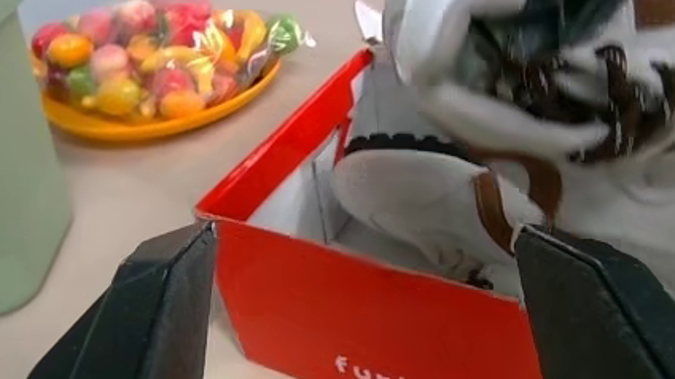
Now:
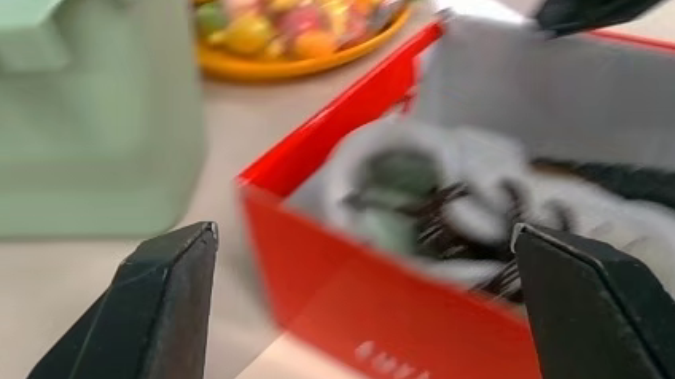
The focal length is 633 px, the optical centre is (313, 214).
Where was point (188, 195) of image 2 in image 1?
[52, 265]
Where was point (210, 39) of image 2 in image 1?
[83, 103]
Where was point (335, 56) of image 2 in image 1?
[204, 114]
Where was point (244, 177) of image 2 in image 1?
moved
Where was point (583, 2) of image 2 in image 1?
moved
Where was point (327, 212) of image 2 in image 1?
hidden
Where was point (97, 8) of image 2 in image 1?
out of view
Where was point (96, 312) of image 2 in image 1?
on the gripper
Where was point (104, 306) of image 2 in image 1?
on the gripper
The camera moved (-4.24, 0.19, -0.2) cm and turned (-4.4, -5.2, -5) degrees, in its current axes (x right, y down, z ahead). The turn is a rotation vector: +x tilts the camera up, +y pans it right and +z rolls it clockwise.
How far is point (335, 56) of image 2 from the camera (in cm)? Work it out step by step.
In image 1: (204, 114)
Lens distortion: small
Corrected for the turn = (204, 114) rotated by (4.4, 5.2, 5) degrees = (272, 58)
Disparity in x = 272 − 335 = -63 px
Pixels from centre = 272 − 313 = -41 px
Depth = (focal length × move right − pixels from centre × move ahead) / disparity = (633 × (-4.24) − (-41) × (-0.2)) / (-63) = (-2683.92 − 8.2) / (-63) = -2692.12 / (-63) = 42.7 cm
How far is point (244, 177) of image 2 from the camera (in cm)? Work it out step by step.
In image 1: it moved, so can't triangulate
Depth ≈ 21.9 cm
